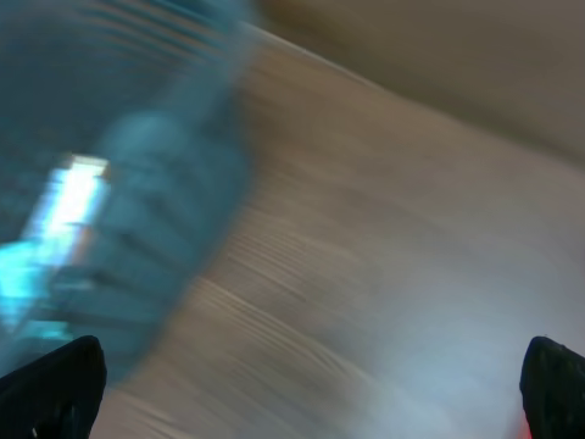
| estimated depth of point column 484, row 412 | 17.2 inches |
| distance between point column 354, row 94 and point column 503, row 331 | 15.6 inches |
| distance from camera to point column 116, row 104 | 21.7 inches |
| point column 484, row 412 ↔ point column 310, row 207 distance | 12.8 inches |
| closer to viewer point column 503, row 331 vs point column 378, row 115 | point column 503, row 331 |
